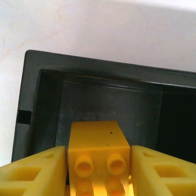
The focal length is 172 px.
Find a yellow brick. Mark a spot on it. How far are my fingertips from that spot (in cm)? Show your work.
Where the fingertips would meet: pixel (98, 155), depth: about 9.4 cm
Yellow brick: pixel (95, 137), depth: about 9.1 cm
Forward = object depth - fingertip depth = 9.1 - 9.4 = -0.3 cm
Right of the fingertips: about -0.2 cm
Down from the fingertips: about -1.0 cm
Distance = sqrt(forward^2 + right^2 + down^2) = sqrt((-0.3)^2 + (-0.2)^2 + (-1.0)^2) = 1.1 cm
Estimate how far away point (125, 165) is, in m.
0.08
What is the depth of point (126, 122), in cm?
16.5
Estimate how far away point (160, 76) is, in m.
0.09
